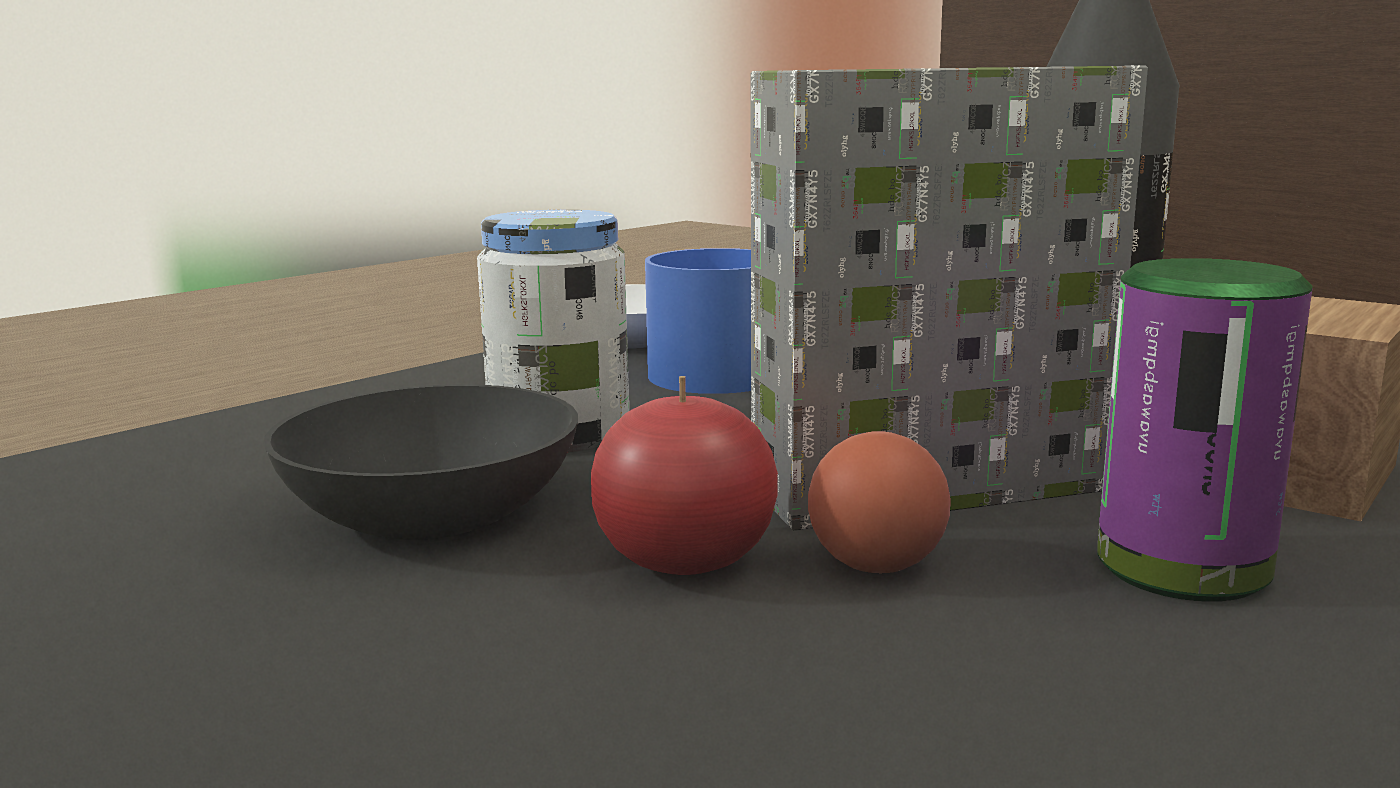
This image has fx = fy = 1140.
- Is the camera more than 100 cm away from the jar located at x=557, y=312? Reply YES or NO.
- NO
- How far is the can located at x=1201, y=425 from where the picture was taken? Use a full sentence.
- The can located at x=1201, y=425 is at a depth of 41.3 cm.
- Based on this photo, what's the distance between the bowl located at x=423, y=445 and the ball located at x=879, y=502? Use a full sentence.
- The ball located at x=879, y=502 lies at a distance from the bowl located at x=423, y=445 of about 25.3 cm.
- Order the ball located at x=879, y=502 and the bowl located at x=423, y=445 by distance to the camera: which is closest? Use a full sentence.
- Of the ball located at x=879, y=502 and the bowl located at x=423, y=445, the lower depth value goes to the ball.
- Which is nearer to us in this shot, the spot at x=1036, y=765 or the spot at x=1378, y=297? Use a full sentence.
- Comparing the spot at x=1036, y=765 and the spot at x=1378, y=297, the smaller distance from the camera belongs to the spot at x=1036, y=765.
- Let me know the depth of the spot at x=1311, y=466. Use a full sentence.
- In camera coordinates, the spot at x=1311, y=466 has a depth of 51.6 cm.
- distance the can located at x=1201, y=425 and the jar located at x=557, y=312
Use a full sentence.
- Going straight from the can located at x=1201, y=425 to the jar located at x=557, y=312 covers 31.4 cm.
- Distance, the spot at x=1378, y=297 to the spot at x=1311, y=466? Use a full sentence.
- The 3D distance between the spot at x=1378, y=297 and the spot at x=1311, y=466 comes to 409.2 cm.
